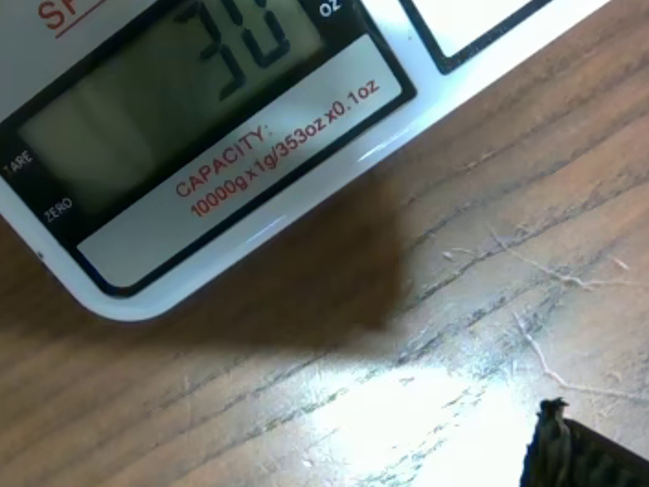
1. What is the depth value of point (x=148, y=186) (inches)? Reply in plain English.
The range from the camera to point (x=148, y=186) is 4.1 in.
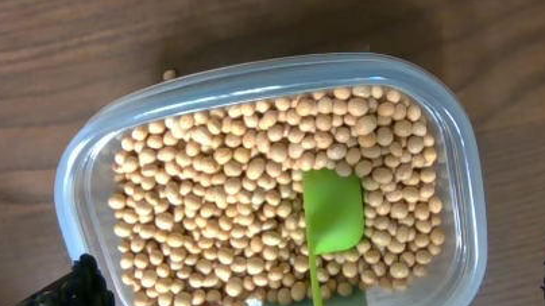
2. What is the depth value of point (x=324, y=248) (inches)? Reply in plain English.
The range from the camera to point (x=324, y=248) is 7.2 in.
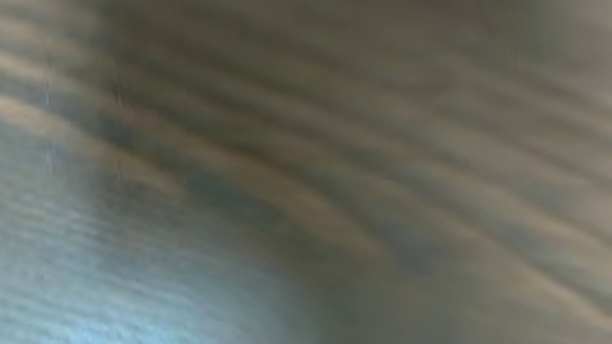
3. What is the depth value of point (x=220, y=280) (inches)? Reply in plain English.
The range from the camera to point (x=220, y=280) is 8.1 in.
